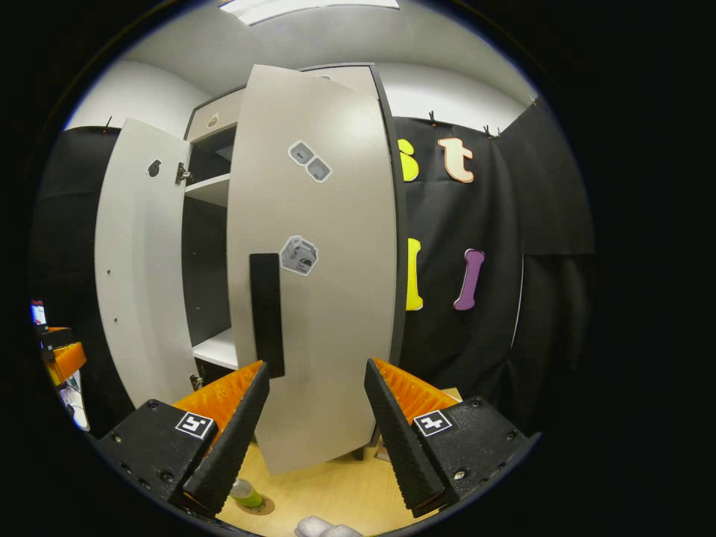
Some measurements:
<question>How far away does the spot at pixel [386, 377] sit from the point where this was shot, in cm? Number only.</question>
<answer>12.2</answer>
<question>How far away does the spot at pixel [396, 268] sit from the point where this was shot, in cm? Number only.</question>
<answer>36.7</answer>
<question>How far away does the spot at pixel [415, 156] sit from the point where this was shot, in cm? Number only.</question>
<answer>84.0</answer>
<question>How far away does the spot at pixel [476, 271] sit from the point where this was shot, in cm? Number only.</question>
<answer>87.7</answer>
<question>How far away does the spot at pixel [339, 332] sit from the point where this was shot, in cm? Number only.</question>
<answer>32.8</answer>
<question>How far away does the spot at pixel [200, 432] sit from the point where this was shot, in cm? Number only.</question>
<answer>4.2</answer>
